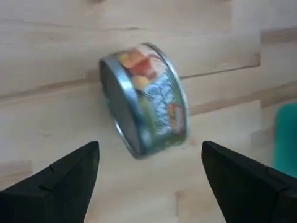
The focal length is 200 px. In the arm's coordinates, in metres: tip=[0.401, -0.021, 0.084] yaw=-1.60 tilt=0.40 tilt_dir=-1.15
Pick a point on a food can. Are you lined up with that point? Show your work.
Food can: at (145, 99)
Going straight down, the gripper lands at: (140, 139)
Offset right in the image ≈ 0.001 m
Offset up in the image ≈ 0.025 m
Image right, in the arm's axes = (cos(yaw), sin(yaw)) = (cos(-1.60), sin(-1.60)) = (-0.029, -1.000)
Image up, in the arm's axes = (-sin(yaw), cos(yaw)) = (1.000, -0.029)
Move = offset right × image right + offset up × image up = 0.001 × (-0.029, -1.000) + 0.025 × (1.000, -0.029) = (0.025, -0.002) m
Goal = tip + move = (0.401, -0.021) + (0.025, -0.002) = (0.426, -0.023) m
Length of the move = √(0.025² + (-0.002)²) = 0.025 m
Lined up (within 0.02 m)? 0.025 ≥ 0.02, so no
